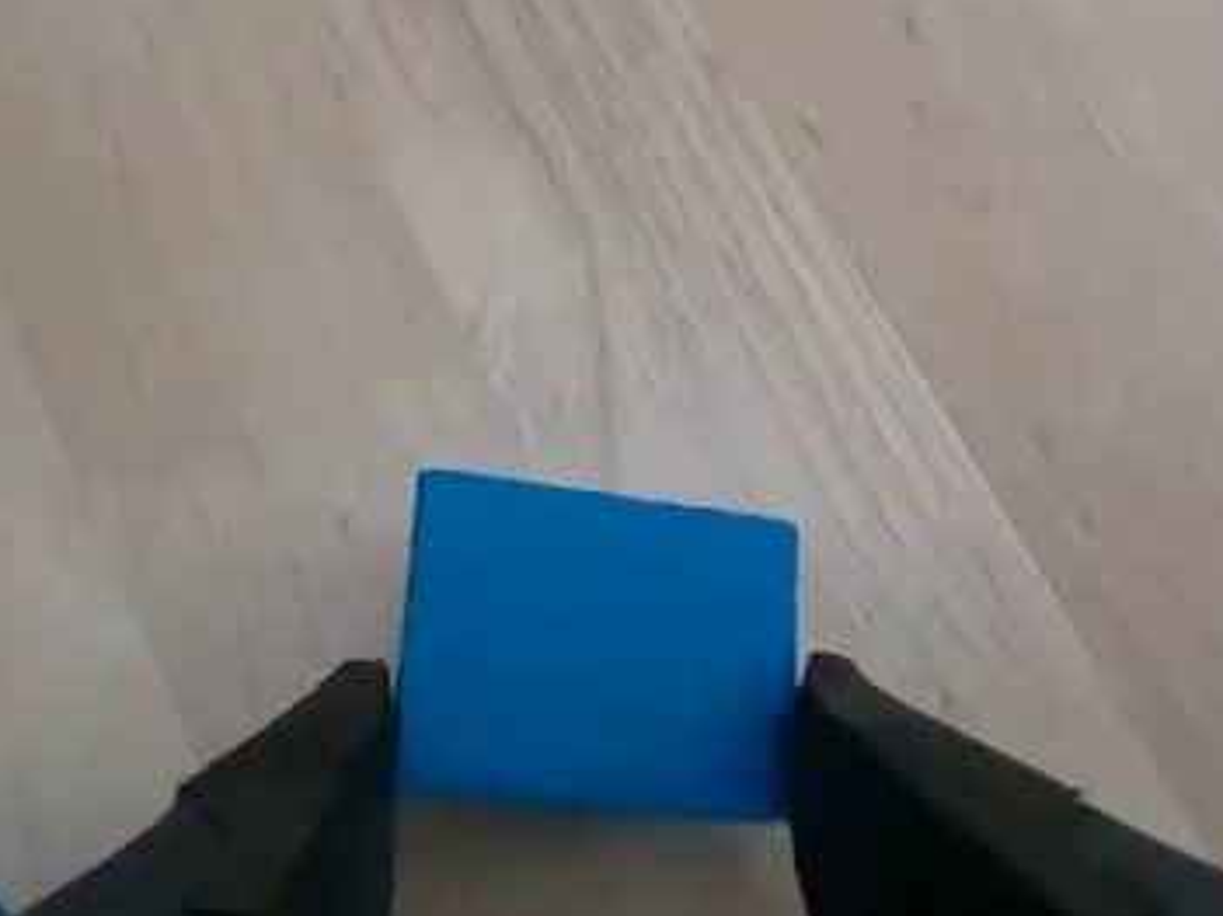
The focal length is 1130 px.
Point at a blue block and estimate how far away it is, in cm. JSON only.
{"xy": [601, 614], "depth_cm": 10.4}
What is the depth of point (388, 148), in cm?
13.7
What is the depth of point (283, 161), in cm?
13.6
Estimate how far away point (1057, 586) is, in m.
0.128
